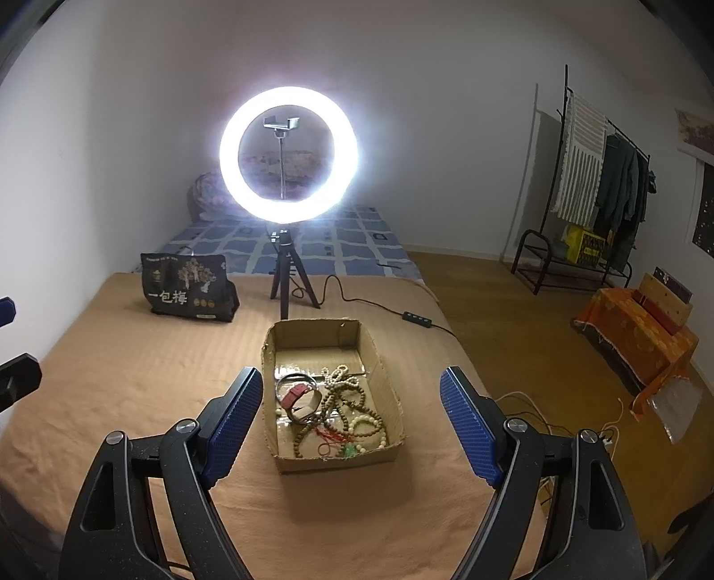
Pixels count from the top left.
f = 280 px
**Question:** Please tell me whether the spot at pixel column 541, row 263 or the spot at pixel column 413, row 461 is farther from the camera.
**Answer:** spot at pixel column 541, row 263

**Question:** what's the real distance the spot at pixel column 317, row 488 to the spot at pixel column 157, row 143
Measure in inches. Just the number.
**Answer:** 46.7

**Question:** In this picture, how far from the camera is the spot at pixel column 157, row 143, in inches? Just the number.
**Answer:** 29.3

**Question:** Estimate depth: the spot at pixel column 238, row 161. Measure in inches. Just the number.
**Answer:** 17.3

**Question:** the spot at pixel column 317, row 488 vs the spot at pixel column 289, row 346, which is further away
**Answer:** spot at pixel column 289, row 346

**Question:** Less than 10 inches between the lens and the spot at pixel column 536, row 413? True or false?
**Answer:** False.

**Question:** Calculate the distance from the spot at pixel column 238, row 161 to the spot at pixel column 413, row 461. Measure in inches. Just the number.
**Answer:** 22.8

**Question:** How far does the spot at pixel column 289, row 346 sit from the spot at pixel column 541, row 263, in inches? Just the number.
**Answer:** 94.3

